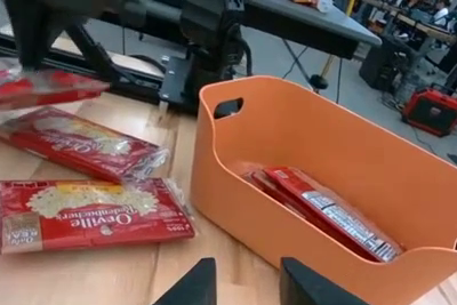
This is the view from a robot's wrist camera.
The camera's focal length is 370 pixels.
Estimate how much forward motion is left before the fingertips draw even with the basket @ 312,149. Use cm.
Something like 36.4 cm.
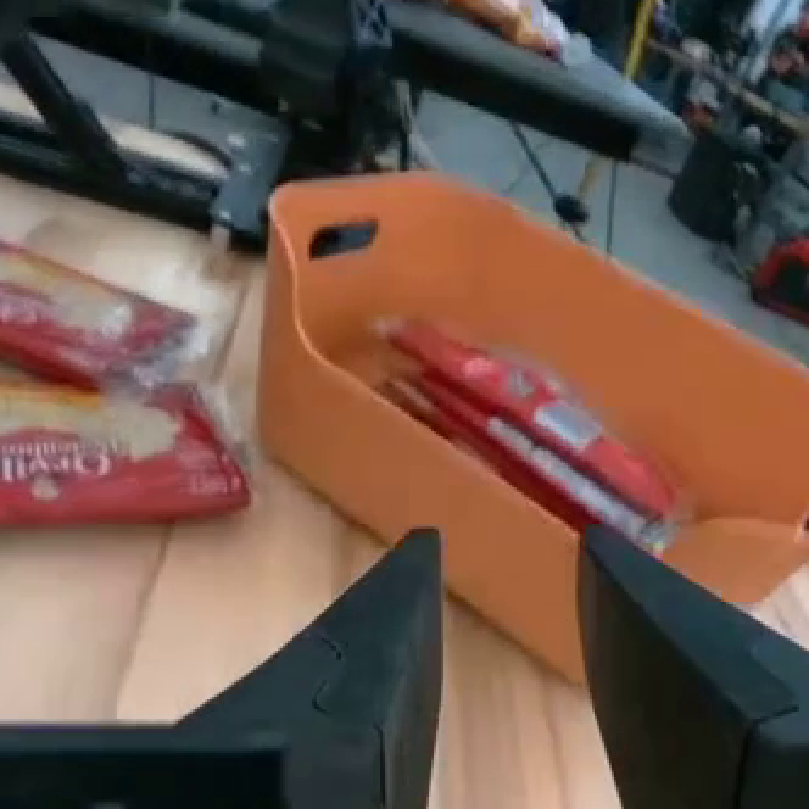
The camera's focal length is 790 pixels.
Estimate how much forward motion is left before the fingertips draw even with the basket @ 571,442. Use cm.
Something like 25.1 cm.
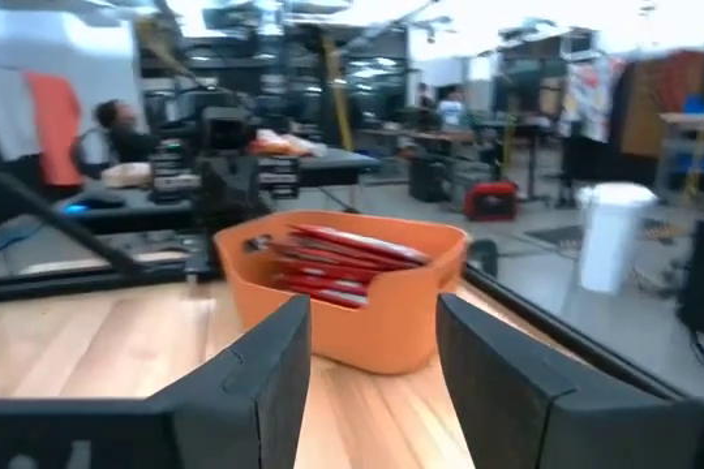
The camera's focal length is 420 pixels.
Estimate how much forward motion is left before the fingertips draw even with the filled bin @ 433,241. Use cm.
Something like 37.2 cm.
